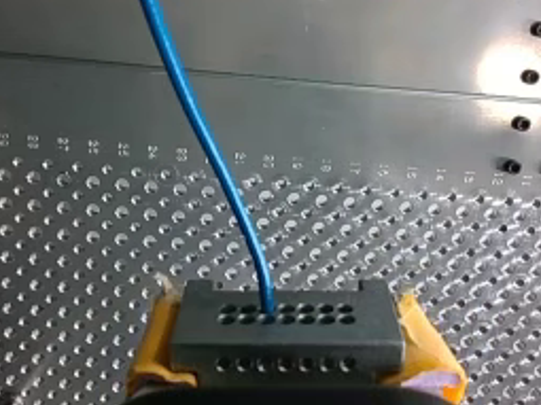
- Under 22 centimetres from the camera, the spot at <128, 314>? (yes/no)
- no
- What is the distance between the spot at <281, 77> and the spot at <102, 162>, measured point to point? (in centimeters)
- I'd say 13.5 centimetres.
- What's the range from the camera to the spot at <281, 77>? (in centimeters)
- The spot at <281, 77> sits about 42.6 centimetres away.
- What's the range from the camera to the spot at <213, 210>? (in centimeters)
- I'd estimate 45.0 centimetres.
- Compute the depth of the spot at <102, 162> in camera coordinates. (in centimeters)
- Approximately 44.1 centimetres.
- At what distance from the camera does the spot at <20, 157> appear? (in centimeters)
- The camera is 44.0 centimetres from the spot at <20, 157>.
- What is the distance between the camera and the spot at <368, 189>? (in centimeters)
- Its depth is about 44.9 centimetres.
